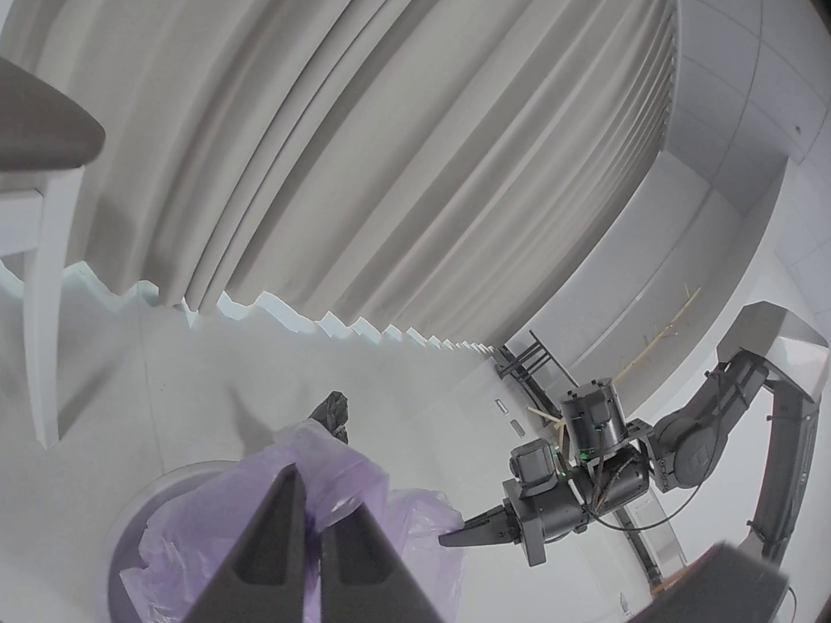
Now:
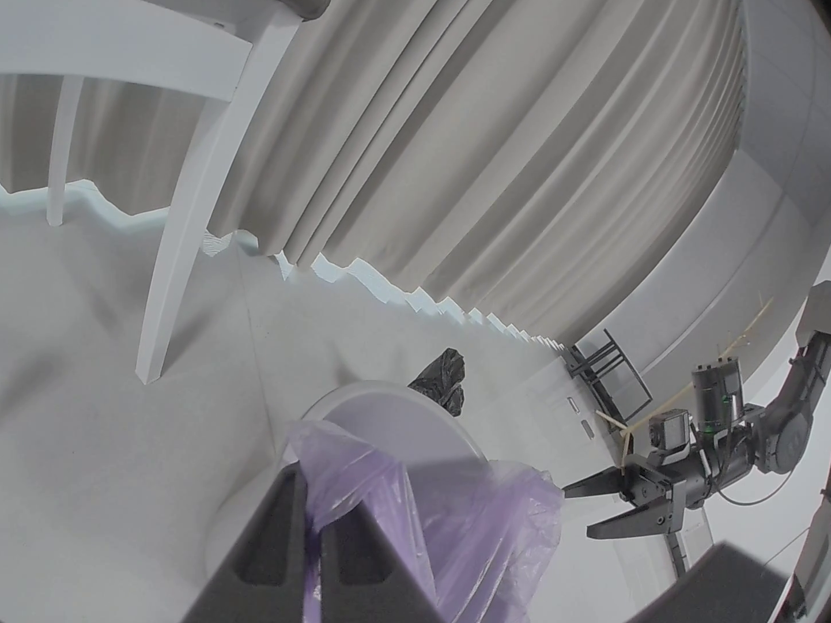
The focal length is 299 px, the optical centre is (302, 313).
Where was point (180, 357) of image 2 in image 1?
[78, 418]
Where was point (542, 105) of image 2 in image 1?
[440, 134]
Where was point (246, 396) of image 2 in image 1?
[142, 450]
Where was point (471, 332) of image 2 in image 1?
[388, 350]
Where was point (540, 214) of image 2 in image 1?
[447, 235]
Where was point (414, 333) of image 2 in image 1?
[322, 364]
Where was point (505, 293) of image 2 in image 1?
[422, 308]
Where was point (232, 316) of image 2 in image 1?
[129, 371]
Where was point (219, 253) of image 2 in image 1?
[121, 308]
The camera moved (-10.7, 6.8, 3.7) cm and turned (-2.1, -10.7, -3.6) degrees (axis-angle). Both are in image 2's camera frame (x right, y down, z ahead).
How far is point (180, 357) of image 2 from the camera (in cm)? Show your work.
Same point in image 1: (78, 418)
Lens distortion: too large to triangulate
Depth by eye ≈ 43.1 cm
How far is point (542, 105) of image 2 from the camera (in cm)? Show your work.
Same point in image 1: (440, 134)
Lens distortion: too large to triangulate
Depth by eye ≈ 53.2 cm
